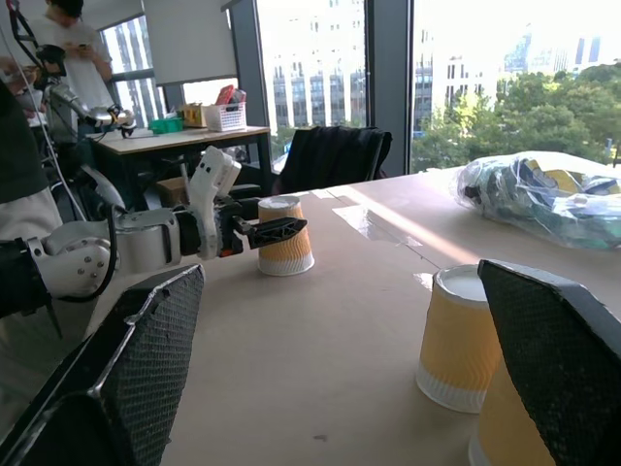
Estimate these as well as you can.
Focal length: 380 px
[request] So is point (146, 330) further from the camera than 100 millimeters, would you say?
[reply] No.
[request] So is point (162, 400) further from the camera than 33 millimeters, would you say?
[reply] Yes.
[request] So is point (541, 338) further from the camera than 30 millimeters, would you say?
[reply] Yes.
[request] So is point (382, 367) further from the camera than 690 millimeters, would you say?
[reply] No.
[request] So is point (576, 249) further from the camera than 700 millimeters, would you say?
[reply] No.
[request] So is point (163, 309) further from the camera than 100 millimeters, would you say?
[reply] No.
